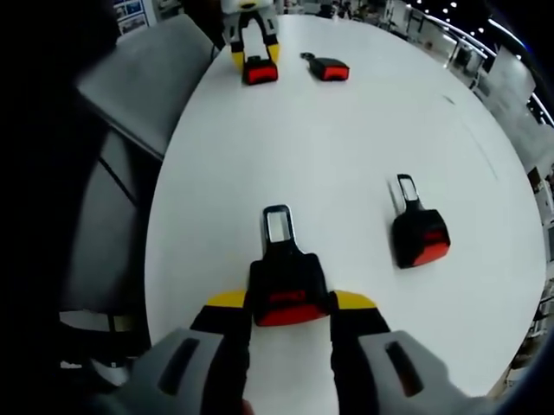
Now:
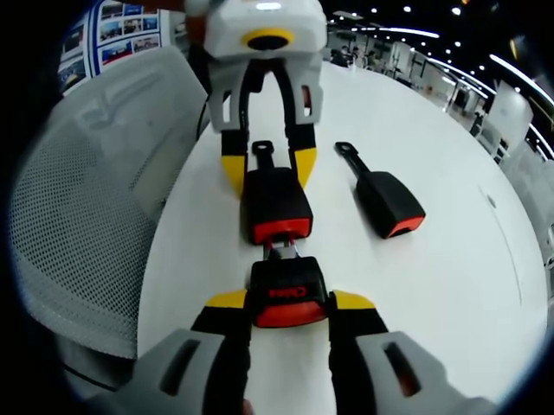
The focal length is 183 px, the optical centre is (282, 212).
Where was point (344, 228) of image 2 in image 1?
[298, 77]
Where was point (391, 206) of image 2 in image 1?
[323, 63]
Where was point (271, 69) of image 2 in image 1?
[252, 17]
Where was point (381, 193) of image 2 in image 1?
[318, 61]
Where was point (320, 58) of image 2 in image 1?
[275, 9]
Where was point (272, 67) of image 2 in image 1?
[252, 15]
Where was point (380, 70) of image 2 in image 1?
[374, 23]
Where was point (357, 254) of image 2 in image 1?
[306, 84]
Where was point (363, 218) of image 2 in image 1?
[311, 75]
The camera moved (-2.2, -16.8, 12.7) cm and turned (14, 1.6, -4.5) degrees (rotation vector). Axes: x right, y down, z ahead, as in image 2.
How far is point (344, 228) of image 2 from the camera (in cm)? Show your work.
In image 1: (298, 77)
Lens distortion: too large to triangulate
Estimated depth ≈ 16.0 cm
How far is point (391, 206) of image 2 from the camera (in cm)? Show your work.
In image 1: (323, 63)
Lens distortion: too large to triangulate
Estimated depth ≈ 14.2 cm
